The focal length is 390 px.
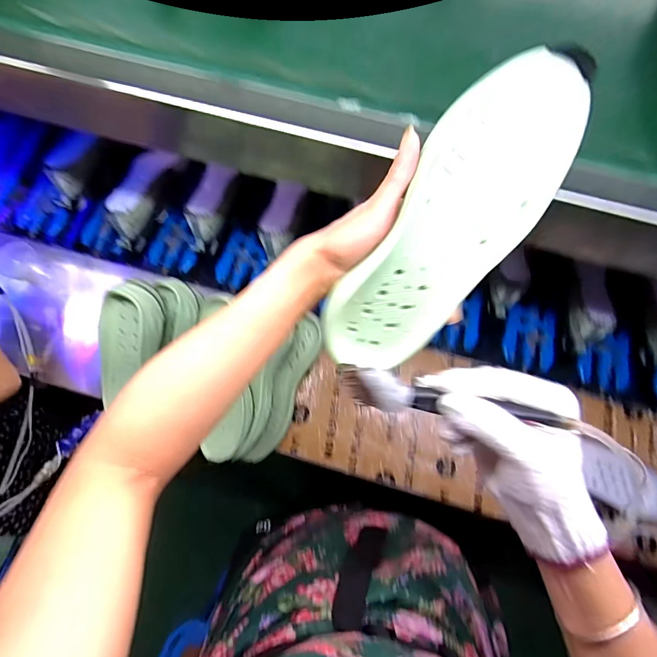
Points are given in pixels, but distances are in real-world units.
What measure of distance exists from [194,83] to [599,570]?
0.505 m

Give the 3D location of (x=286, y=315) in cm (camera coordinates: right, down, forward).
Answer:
(-3.3, -1.0, 31.3)

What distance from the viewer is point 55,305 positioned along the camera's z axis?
2.276 ft

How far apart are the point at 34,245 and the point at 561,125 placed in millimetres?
795

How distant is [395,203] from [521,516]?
24.2 cm

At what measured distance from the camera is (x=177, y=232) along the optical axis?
0.762 m

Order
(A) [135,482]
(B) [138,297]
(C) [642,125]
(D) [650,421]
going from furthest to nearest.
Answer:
1. (D) [650,421]
2. (B) [138,297]
3. (C) [642,125]
4. (A) [135,482]

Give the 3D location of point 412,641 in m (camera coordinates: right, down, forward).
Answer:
(0.076, 0.283, 0.353)

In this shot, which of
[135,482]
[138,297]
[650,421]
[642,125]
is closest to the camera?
[135,482]

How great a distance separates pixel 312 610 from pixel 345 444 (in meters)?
0.280

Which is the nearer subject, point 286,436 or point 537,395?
point 537,395

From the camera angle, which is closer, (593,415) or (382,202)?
(382,202)

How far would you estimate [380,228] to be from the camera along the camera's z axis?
284 mm

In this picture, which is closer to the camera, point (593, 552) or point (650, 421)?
point (593, 552)

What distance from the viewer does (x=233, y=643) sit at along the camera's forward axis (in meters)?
0.355

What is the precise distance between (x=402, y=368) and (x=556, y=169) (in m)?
0.443

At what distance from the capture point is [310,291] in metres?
0.315

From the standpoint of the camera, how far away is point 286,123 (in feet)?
1.198

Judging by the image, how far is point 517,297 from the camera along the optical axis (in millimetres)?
645

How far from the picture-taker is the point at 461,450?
0.283 meters

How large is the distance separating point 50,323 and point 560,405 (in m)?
0.772

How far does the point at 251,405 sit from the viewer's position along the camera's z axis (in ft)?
1.874

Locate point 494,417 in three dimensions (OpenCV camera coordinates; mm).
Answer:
(112, 60, 263)
